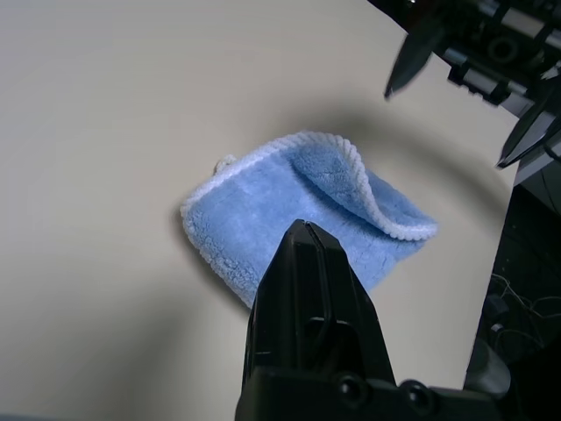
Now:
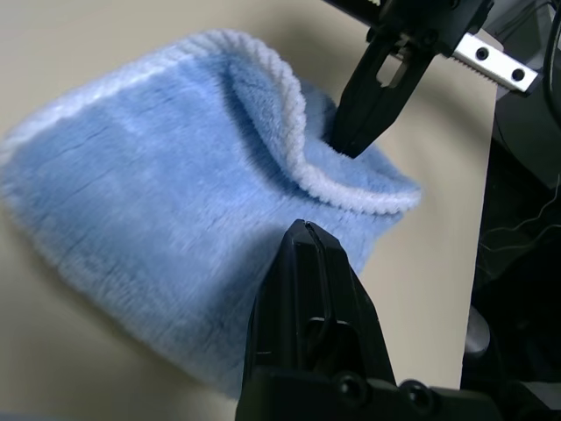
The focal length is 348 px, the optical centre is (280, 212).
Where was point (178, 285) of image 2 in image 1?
hidden
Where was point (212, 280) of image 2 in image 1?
hidden
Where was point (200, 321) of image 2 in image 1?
hidden
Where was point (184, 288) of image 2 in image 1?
hidden
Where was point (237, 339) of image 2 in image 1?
hidden
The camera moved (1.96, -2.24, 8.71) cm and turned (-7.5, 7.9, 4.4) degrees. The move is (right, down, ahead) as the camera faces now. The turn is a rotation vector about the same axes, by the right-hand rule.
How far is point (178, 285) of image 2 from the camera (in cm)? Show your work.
In image 1: hidden, so can't triangulate
Estimated depth ~ 12.0 cm
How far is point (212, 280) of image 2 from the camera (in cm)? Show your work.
In image 1: hidden, so can't triangulate
Estimated depth ~ 12.5 cm
